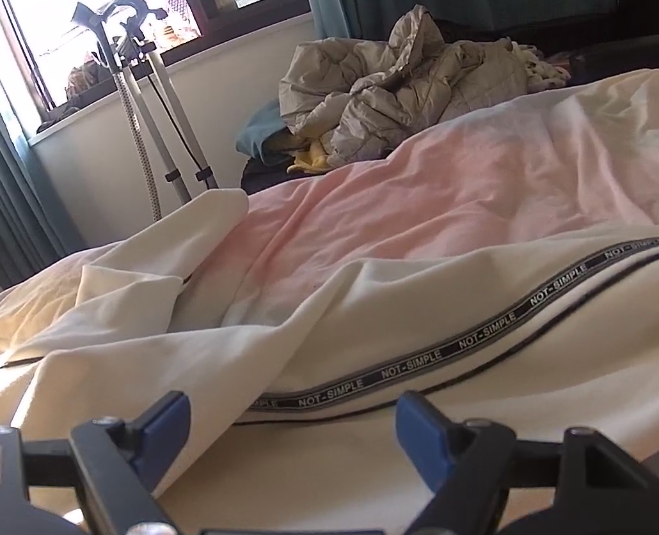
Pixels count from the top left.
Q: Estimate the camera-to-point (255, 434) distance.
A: Point (255, 434) sits about 0.28 metres away.
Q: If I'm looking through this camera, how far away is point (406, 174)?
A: Estimated at 0.52 metres.
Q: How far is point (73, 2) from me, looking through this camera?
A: That's 1.50 metres.
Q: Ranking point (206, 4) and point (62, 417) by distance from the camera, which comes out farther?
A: Point (206, 4) is the farther one.
